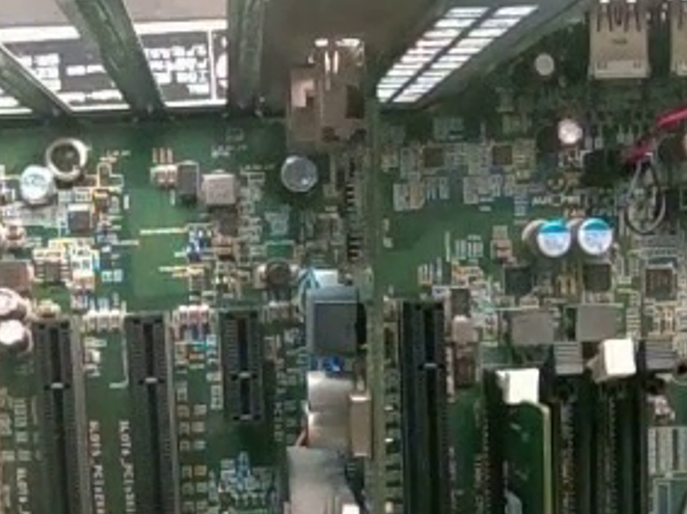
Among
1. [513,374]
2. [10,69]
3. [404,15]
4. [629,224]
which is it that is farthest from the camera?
[629,224]

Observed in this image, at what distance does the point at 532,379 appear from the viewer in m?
0.204

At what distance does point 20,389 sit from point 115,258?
0.119 feet

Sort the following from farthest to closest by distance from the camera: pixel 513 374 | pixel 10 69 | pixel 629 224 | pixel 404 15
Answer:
pixel 629 224, pixel 513 374, pixel 10 69, pixel 404 15

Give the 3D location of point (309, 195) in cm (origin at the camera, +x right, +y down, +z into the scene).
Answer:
(-0.8, -1.4, 21.8)

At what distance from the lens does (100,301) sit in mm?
212

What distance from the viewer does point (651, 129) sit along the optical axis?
22.2cm

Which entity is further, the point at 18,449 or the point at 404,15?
the point at 18,449

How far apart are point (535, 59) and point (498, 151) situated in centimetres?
2.2

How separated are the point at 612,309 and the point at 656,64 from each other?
0.181ft

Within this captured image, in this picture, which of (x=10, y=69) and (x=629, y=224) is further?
(x=629, y=224)

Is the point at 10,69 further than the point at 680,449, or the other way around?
the point at 680,449

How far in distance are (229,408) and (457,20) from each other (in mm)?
112

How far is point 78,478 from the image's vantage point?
0.689 feet

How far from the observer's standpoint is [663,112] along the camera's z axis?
225mm

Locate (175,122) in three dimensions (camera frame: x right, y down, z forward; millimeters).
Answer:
(-38, -30, 215)

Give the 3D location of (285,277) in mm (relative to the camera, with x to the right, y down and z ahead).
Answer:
(-13, 5, 217)

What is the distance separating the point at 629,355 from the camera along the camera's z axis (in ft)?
0.685

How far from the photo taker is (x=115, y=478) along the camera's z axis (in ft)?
0.695

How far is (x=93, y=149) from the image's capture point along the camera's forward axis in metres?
0.212

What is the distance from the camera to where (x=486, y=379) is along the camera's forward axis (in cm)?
22.1

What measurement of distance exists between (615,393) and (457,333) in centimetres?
3.9

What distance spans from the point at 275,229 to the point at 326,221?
0.038ft
